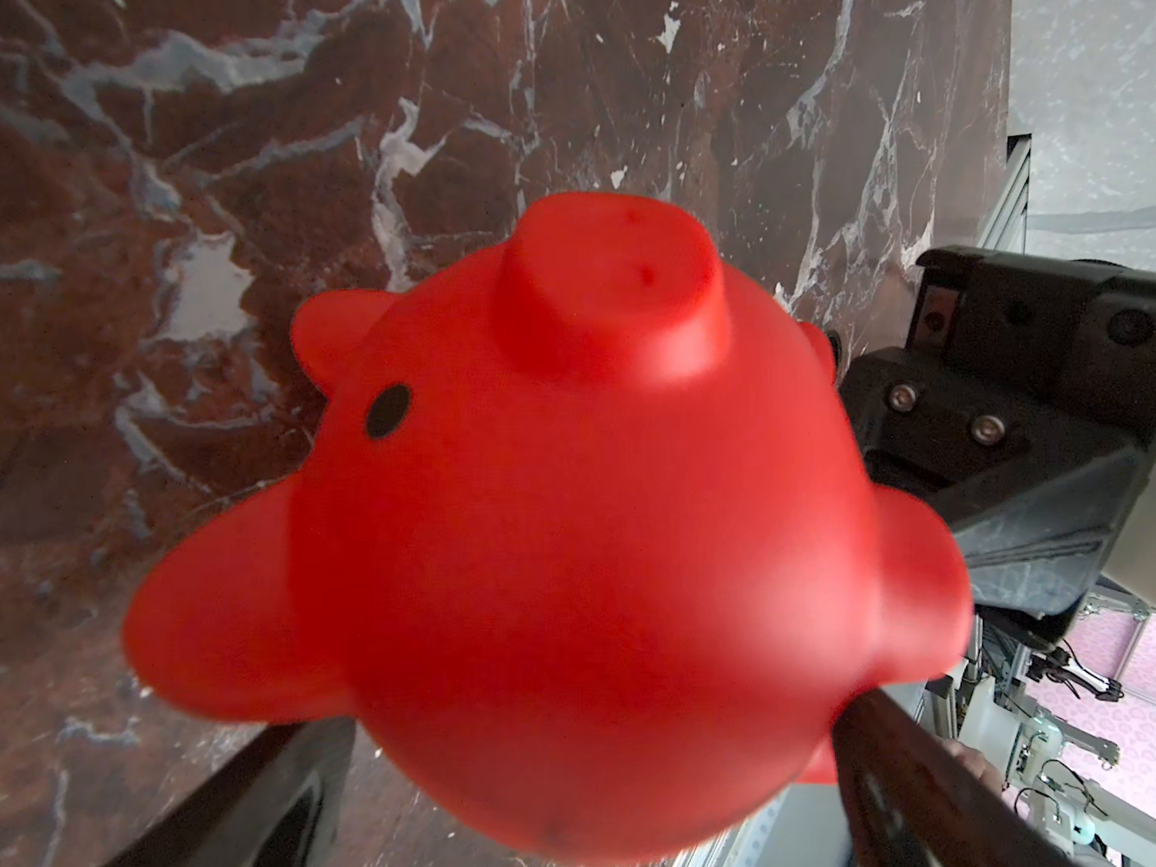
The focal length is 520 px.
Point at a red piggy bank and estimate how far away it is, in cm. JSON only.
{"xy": [580, 561], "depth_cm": 6.2}
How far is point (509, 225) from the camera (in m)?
0.146
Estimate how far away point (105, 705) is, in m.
0.104
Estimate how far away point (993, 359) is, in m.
0.140
